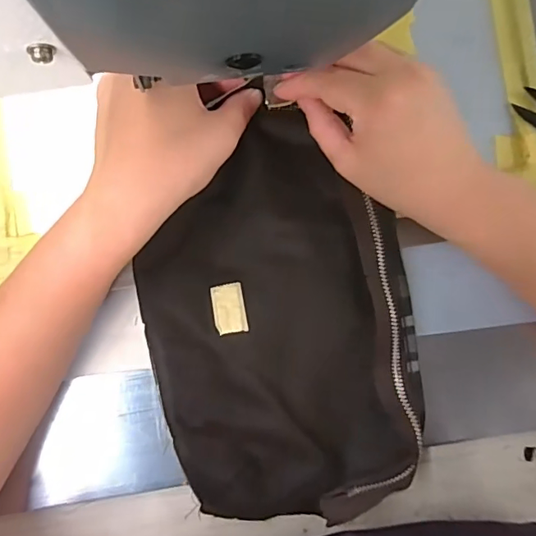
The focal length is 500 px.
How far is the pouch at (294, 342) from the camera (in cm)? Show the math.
Opposite edges: (258, 106), (333, 523)
Real size ≈ 25.3 cm
Apparent size = √((333 - 258)² + (523 - 106)²) = 424 px
Depth = focal length · real size / apparent size = 500 · 25.3 / 424 = 29.8 cm
